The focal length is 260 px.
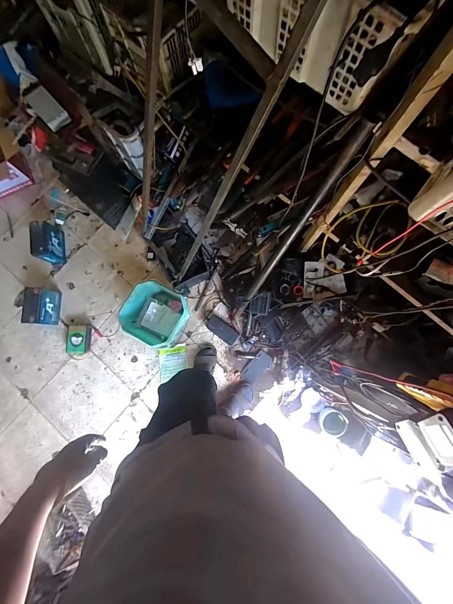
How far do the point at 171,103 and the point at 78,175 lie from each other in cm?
58.6

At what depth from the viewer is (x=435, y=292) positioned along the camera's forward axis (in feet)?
2.631

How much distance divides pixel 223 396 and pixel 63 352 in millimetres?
895

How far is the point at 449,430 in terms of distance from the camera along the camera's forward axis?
39.2 centimetres

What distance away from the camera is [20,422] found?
53.85 inches

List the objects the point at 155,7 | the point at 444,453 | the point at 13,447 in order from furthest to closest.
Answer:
the point at 13,447 → the point at 155,7 → the point at 444,453

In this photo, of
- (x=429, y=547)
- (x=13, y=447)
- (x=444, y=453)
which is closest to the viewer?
(x=444, y=453)

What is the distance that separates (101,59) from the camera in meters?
0.961

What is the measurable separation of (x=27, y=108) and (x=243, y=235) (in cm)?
95.9

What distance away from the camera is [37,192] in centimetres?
154.2

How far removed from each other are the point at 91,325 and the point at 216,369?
0.719 m

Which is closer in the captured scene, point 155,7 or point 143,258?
point 155,7

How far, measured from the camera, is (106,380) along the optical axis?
1.395m

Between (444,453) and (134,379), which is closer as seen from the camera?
(444,453)

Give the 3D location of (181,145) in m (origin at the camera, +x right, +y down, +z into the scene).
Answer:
(-0.190, -0.662, 1.108)

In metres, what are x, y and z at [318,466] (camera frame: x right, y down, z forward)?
(0.467, 0.832, 1.331)

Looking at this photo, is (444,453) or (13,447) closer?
(444,453)

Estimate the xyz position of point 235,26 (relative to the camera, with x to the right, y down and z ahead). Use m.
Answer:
(0.015, -0.436, 0.416)

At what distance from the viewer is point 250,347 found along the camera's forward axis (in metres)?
1.378

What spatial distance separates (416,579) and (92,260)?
2121 mm

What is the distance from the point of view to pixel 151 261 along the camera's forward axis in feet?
4.863

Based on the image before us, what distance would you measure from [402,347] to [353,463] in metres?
0.623

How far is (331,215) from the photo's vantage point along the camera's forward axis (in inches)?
31.05
